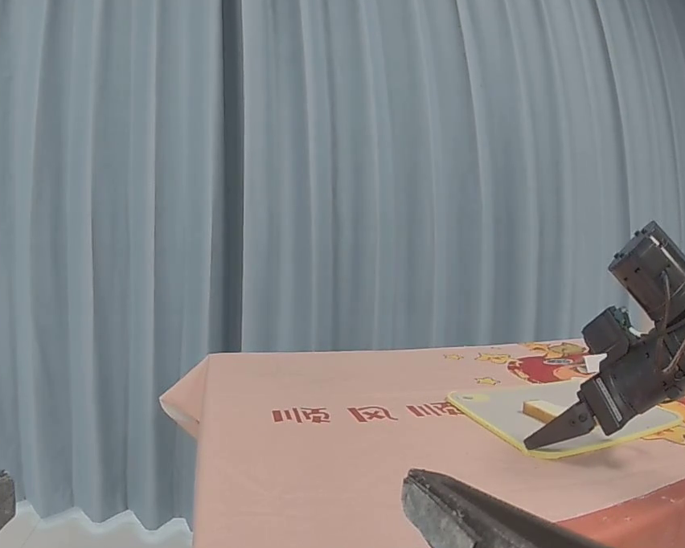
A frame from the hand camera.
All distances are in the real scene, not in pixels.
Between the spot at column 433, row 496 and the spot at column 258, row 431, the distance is 0.4 m.
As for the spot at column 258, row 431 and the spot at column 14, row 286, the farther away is the spot at column 14, row 286.
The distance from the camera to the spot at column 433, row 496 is 0.1 m.
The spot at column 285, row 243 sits 1.3 m from the camera.
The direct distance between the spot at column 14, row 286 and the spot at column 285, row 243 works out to 0.9 m.
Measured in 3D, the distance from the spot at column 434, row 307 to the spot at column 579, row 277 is 0.7 m.
